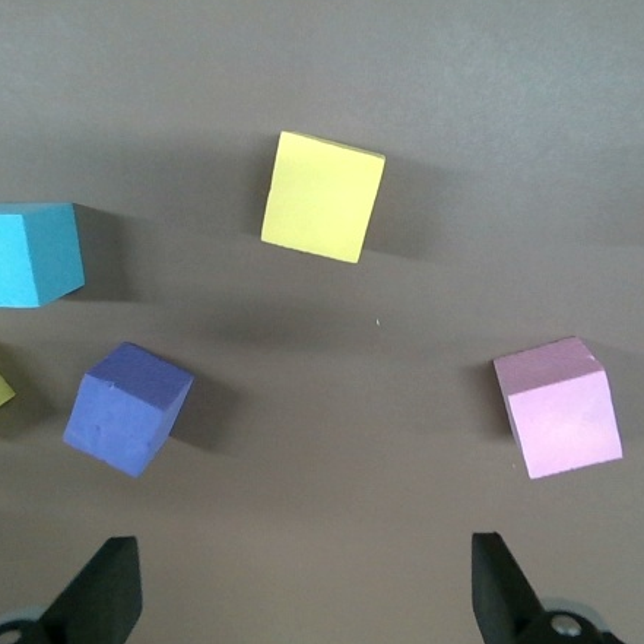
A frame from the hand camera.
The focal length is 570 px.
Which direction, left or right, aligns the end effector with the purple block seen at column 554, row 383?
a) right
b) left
a
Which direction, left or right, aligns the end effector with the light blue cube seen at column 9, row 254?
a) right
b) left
b
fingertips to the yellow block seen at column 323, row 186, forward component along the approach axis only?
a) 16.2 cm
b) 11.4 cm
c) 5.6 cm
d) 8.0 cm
a
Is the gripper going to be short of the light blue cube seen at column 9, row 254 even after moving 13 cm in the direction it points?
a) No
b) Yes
b
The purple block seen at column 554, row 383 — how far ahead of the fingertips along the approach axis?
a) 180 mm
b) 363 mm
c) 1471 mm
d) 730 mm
a
